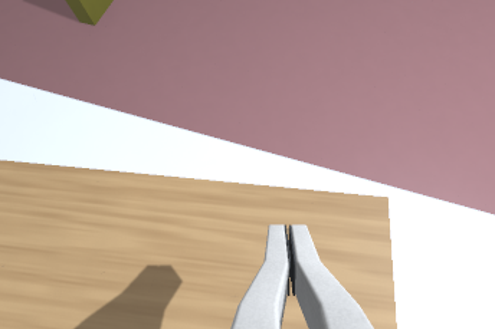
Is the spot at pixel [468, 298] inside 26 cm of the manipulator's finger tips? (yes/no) yes
